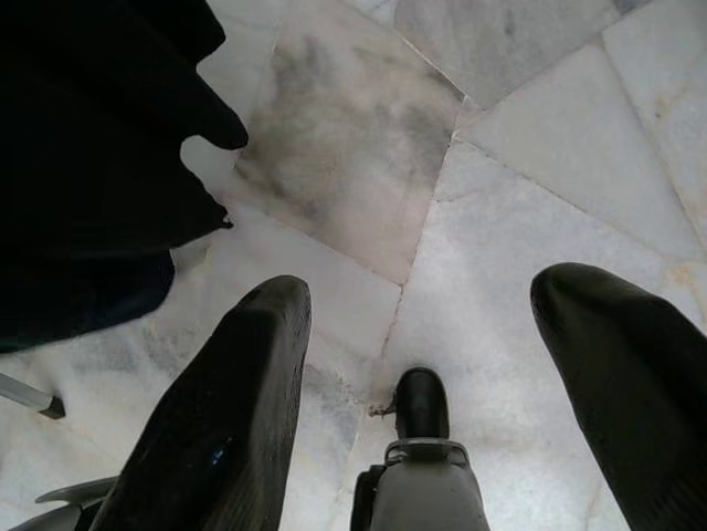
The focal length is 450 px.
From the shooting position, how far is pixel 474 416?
604 mm

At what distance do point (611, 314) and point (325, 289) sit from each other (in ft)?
1.913

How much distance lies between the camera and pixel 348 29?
2.207 feet

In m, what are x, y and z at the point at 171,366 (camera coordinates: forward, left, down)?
(0.677, 0.279, 0.158)

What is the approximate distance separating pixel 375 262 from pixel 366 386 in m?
0.174

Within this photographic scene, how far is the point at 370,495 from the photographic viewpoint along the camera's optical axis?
322mm

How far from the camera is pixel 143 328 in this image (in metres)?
0.689

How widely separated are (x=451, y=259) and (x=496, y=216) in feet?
0.282

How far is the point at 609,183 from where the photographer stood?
23.73 inches

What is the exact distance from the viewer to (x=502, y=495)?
1.956ft

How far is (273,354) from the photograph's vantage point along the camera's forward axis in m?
0.066

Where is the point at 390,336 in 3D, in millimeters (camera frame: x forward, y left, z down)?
(628, -49, 104)

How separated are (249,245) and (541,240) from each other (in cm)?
41.8

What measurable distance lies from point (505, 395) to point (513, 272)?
6.50 inches

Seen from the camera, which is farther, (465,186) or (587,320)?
(465,186)

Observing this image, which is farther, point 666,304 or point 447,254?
point 447,254

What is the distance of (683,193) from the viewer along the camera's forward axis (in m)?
0.590

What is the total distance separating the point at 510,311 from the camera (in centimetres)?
60.7

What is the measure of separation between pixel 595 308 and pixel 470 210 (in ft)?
1.860

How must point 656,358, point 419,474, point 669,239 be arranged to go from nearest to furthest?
point 656,358 < point 419,474 < point 669,239

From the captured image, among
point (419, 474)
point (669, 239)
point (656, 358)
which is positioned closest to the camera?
point (656, 358)

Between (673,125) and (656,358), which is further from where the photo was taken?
(673,125)

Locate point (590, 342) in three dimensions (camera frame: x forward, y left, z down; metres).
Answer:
(0.078, -0.041, 0.014)
